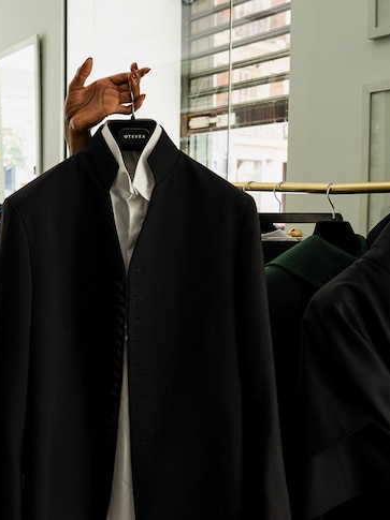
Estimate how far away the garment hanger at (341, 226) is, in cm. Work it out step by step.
Edges: (322, 191), (357, 255)
Physical size ≈ 14.5 cm
Size in pixels = sqrt((357 - 322)^2 + (255 - 191)^2) = 73 px
Focal length ≈ 670 px
Depth = focal length * physical size / size in pixels = 670 * 14.5 / 73 = 133.1 cm
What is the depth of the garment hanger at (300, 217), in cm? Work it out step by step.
Edges: (262, 228), (342, 216)
Physical size ≈ 17.3 cm
Size in pixels = sqrt((342 - 262)^2 + (228 - 216)^2) = 81 px
Depth = focal length * physical size / size in pixels = 670 * 17.3 / 81 = 143.1 cm
